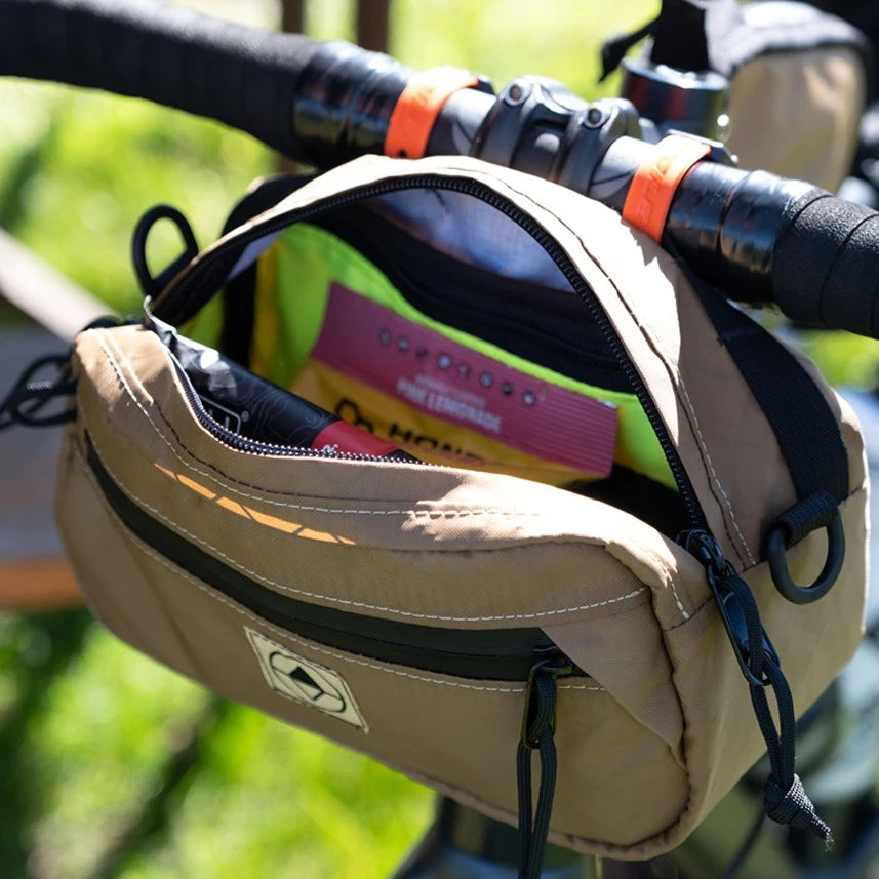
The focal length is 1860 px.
- So how far away from us is the metal d-ring at column 823, row 576 in this picture? [millimeters] Roughly is fine. Tell me briefly.
- 500 mm.
- Is it the fabric loop at column 807, row 516 or the point at column 838, row 36 that's farther from the camera? Tell me briefly.
- The point at column 838, row 36 lies farther out.
- The khaki fabric bag at column 470, row 552 is how far from the metal d-ring at column 823, row 576? [millimeters] Roughly is fine. Tell me briefly.
- ~98 mm
- Report the depth value at the khaki fabric bag at column 470, row 552. [millimeters] Roughly is fine. Tell me briefly.
- Maybe 479 mm.
- Say the depth of the zipper pull cord at column 760, row 679. [millimeters] Roughly is fine. Tell me briefly.
- 476 mm.
- Please report the distance between the lens and the point at column 599, row 591. [millimeters] Roughly is fine. Tell me briefly.
- Roughly 470 mm.
- Checking: how far is the point at column 815, row 256 from my camera right now? [millimeters] Roughly is fine. Tell me briefly.
- Around 500 mm.
